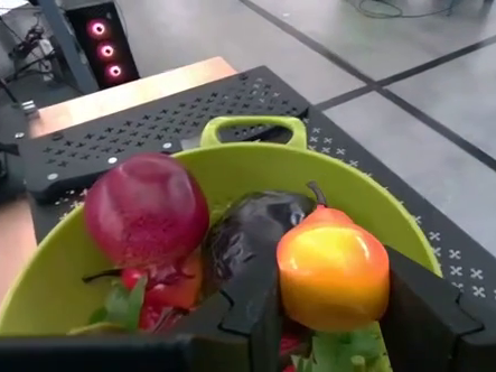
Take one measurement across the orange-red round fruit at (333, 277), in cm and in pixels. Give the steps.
Real size ≈ 2.7 cm
Edge pixels: (333, 223), (333, 331)
Apparent size = 331 − 223 = 108 px
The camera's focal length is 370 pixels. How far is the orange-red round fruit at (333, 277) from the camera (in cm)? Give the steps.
Depth = focal length × real size / apparent size = 370 × 2.7 / 108 = 9.3 cm
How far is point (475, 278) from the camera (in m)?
0.205
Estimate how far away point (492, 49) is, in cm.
247.7
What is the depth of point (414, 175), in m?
1.661
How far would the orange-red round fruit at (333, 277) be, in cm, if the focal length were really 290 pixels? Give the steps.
Depth = focal length × real size / apparent size = 290 × 2.7 / 108 = 7.2 cm
